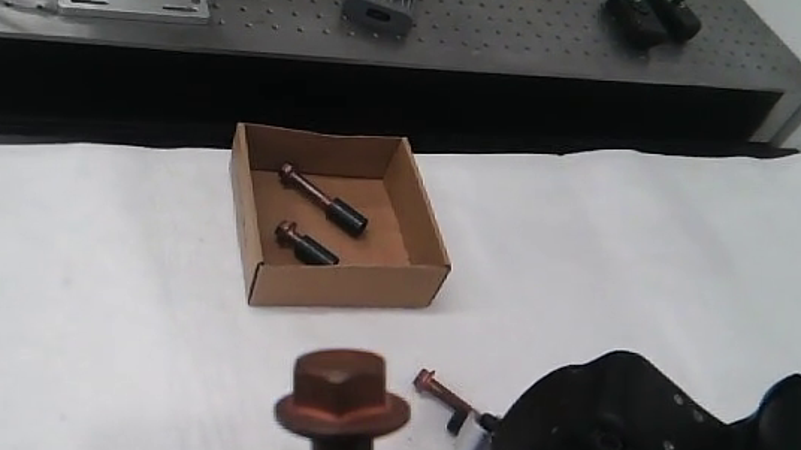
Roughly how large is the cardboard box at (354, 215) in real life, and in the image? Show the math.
Actual span: about 15.9 cm
Edge pixels: (236, 214), (433, 217)
Span in the image = sqrt((433 - 236)^2 + (217 - 214)^2) = 197 px
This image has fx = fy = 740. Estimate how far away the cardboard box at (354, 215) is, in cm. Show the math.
Distance = focal length * actual span / span in the image = 740 * 15.9 / 197 = 59.7 cm
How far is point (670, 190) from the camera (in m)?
0.79
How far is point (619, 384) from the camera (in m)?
0.28
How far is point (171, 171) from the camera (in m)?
0.62
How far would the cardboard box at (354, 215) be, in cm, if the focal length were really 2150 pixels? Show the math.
Distance = focal length * actual span / span in the image = 2150 * 15.9 / 197 = 173.5 cm
